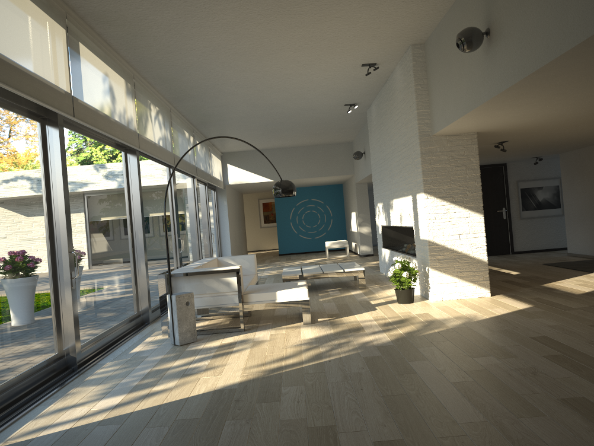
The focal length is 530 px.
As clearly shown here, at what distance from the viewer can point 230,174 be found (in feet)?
45.6

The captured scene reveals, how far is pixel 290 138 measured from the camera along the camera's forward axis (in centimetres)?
1243

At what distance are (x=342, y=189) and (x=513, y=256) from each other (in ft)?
24.4

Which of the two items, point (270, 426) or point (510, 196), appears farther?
point (510, 196)

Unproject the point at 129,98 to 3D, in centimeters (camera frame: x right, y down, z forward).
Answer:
(-193, -144, 604)

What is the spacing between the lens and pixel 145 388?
12.0ft

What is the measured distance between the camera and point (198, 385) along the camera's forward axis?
11.9ft

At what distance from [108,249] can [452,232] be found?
3.86 meters

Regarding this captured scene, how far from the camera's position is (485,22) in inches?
170

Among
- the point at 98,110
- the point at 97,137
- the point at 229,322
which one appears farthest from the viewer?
the point at 229,322

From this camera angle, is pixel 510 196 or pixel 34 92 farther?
pixel 510 196

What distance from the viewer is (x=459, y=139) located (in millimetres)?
6230

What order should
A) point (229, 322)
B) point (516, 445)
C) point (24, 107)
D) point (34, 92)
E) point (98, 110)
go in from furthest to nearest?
point (229, 322), point (98, 110), point (24, 107), point (34, 92), point (516, 445)

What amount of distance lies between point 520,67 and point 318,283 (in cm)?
567

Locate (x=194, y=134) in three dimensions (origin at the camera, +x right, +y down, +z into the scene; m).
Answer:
(-1.98, -1.71, 10.15)

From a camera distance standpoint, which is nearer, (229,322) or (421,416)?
(421,416)

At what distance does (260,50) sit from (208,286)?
8.93ft

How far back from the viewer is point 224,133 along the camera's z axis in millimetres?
11018

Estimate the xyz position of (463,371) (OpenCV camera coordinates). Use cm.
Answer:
(109, 97, 346)

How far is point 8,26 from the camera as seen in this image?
11.3 feet

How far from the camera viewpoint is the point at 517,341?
161 inches

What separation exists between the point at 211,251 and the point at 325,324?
6.85 meters

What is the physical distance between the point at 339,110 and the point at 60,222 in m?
6.33
